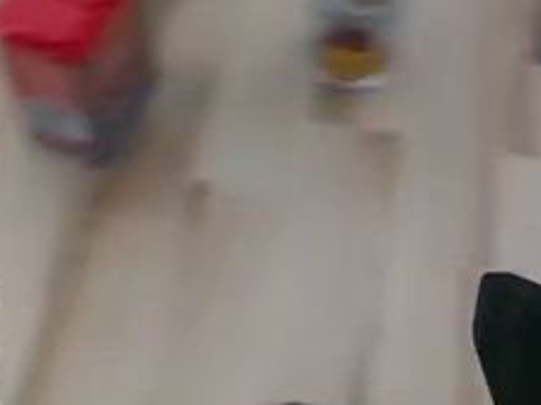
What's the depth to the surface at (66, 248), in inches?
That's 13.1 in.
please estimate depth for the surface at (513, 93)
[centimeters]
It's 38.4 cm away.
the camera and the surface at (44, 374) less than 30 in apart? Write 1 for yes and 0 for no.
1
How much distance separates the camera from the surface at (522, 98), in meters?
Somewhere near 0.383 m.
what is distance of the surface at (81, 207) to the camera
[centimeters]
The depth is 34.3 cm.
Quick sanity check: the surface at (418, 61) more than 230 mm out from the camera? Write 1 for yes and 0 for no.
1
